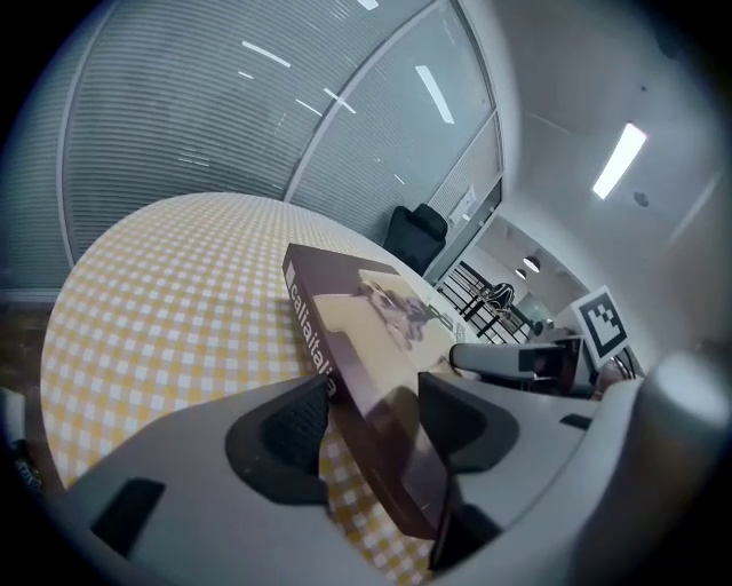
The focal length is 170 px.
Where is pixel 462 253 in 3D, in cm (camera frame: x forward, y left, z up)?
(300.7, -177.1, 73.7)

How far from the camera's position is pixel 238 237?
27.2 centimetres

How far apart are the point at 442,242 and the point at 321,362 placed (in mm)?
1424

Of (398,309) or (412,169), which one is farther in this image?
(412,169)

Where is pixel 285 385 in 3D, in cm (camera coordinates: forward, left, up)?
(7.0, 3.9, -4.3)

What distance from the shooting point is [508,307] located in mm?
1990

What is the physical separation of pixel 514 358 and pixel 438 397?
0.314 feet

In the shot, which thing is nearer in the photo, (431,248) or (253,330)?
(253,330)

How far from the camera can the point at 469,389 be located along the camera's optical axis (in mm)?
65

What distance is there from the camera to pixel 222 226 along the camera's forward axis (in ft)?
0.874

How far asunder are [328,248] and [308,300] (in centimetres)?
37.4

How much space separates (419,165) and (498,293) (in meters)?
1.940

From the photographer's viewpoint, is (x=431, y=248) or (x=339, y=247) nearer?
(x=339, y=247)

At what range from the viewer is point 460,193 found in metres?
1.575

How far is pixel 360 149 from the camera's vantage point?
0.771m

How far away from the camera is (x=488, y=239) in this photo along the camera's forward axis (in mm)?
4118

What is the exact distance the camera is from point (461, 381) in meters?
0.073
